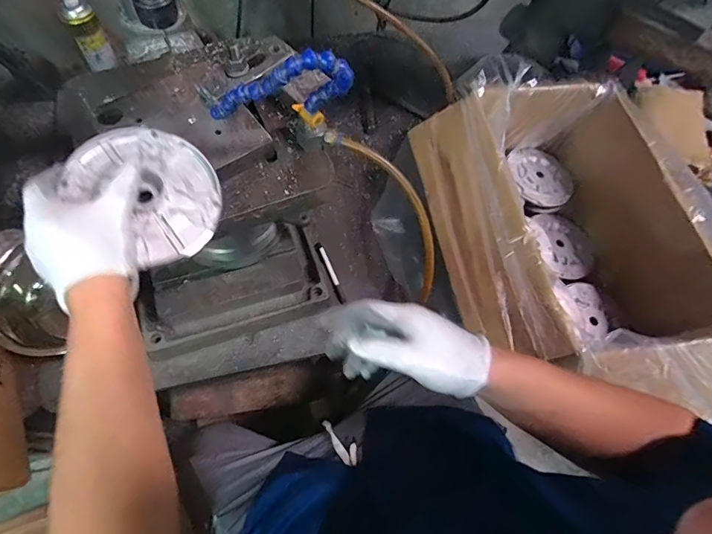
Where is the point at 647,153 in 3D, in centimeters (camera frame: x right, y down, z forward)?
(45.4, -17.8, 67.9)

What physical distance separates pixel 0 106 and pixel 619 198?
1313mm

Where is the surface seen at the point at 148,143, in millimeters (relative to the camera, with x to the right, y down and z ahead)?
(-205, -122, 393)

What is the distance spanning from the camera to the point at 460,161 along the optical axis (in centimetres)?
66.4

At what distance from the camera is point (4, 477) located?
0.529m

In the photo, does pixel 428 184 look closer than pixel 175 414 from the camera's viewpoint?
Yes

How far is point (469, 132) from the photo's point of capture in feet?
2.215

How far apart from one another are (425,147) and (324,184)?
0.301 m

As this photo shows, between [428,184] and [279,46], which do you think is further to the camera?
[428,184]

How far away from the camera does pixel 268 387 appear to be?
101.2 centimetres

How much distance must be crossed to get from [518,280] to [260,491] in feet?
1.488

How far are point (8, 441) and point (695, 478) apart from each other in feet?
2.638

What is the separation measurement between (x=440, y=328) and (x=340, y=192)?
0.524 m

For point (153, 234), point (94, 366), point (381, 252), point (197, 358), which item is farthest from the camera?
point (381, 252)

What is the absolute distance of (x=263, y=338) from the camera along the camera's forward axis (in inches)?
27.44

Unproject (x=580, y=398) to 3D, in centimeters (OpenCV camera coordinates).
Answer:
(19.7, 11.6, 37.9)

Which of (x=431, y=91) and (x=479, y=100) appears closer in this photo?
(x=479, y=100)

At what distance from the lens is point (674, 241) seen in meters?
0.671

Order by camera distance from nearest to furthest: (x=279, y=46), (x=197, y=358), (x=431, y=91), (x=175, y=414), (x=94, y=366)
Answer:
(x=94, y=366) → (x=279, y=46) → (x=197, y=358) → (x=175, y=414) → (x=431, y=91)

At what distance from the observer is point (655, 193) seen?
26.70 inches

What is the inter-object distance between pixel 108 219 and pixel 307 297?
15.13 inches

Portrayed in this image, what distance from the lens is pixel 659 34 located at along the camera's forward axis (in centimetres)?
66.3

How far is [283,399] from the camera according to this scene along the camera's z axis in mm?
1026
